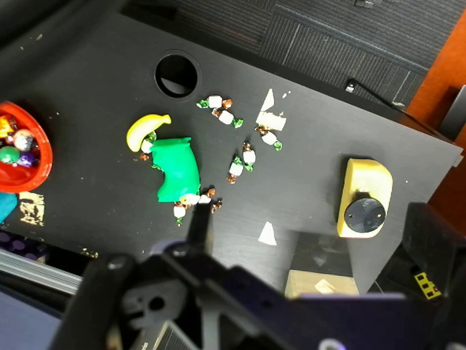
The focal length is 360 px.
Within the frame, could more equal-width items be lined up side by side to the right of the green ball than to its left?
Yes.
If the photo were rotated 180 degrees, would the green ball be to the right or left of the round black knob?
Right.
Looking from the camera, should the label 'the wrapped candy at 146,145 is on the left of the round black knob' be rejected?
No.
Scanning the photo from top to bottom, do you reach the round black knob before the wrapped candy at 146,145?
No.
